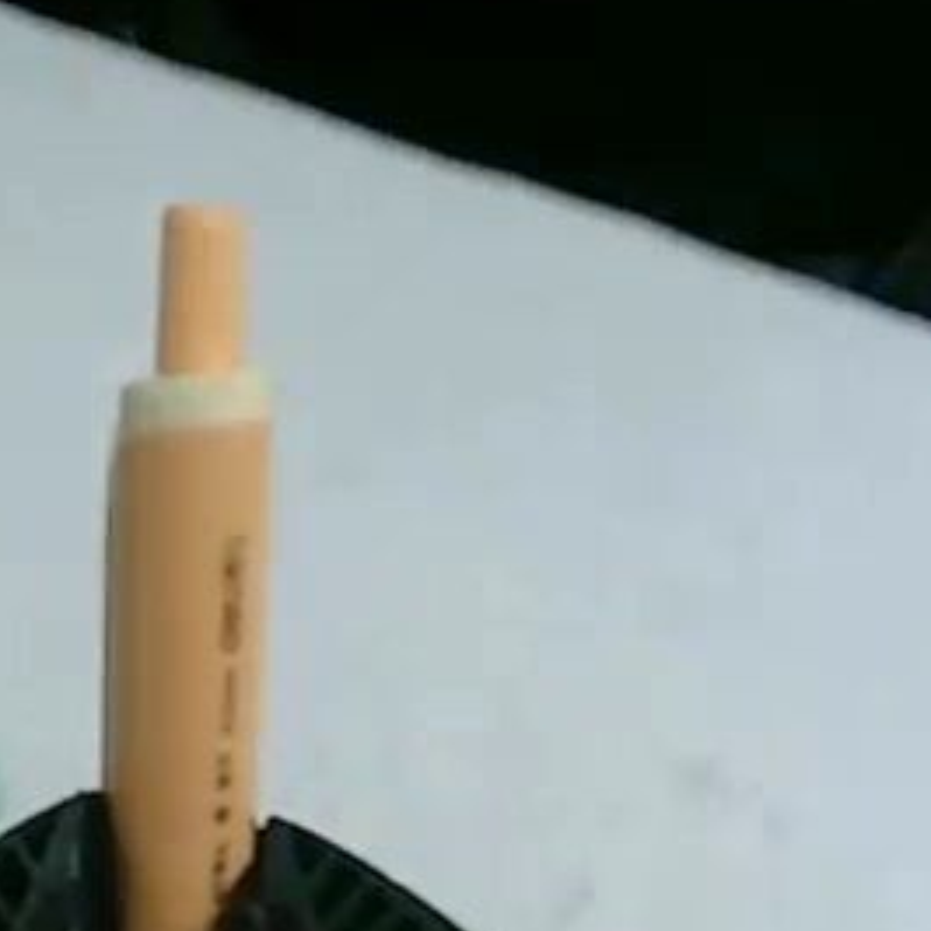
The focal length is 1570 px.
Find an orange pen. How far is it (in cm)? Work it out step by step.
Location: (187, 691)
Edges: (114, 829), (254, 834)
Apparent span = sqrt((254 - 114)^2 + (834 - 829)^2) = 140 px
Physical span ≈ 1.2 cm
Depth = focal length * physical span / apparent span = 1570 * 1.2 / 140 = 13.5 cm
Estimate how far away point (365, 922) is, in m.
0.12
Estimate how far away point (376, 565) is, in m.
0.36
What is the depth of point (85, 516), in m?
0.36
